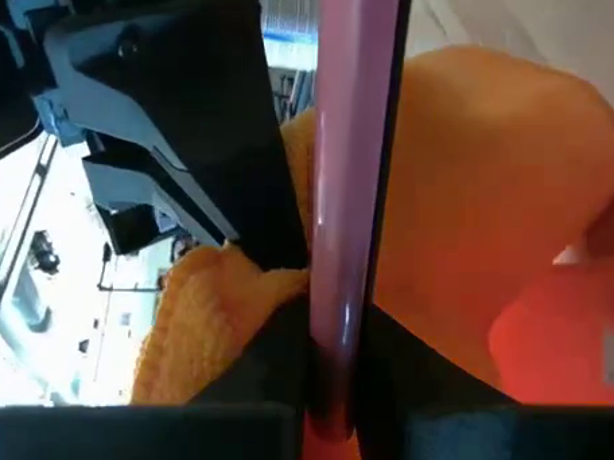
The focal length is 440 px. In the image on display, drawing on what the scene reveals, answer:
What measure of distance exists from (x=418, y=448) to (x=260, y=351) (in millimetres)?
29

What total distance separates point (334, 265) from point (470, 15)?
0.976 feet

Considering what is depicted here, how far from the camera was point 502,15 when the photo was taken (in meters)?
0.270

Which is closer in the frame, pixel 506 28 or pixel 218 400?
pixel 218 400

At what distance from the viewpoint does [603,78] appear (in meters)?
0.196

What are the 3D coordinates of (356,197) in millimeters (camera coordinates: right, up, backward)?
(8, 5, -69)

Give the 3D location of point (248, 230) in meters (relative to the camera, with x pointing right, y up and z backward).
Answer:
(-0.016, 0.000, -0.120)

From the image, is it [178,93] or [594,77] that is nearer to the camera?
[178,93]

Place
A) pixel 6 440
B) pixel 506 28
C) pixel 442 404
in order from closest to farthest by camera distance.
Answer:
pixel 6 440 < pixel 442 404 < pixel 506 28

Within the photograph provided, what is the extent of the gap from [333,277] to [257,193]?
0.052 m

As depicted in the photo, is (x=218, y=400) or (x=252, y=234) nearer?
(x=218, y=400)

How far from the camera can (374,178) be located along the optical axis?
0.068 m

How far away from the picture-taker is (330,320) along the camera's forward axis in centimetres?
7.8

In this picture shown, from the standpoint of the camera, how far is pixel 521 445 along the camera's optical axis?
36 millimetres

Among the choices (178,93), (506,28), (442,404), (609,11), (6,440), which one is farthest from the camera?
(506,28)

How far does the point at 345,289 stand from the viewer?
76 mm

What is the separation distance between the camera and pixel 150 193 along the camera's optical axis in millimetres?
154

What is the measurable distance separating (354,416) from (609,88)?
189 mm

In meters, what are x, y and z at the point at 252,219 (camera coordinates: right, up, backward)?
(-0.015, 0.003, -0.121)

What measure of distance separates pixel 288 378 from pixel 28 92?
13.0cm

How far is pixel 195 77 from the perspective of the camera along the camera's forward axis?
0.114m

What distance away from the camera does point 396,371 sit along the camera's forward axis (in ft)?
0.218

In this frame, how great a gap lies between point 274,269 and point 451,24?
288 millimetres
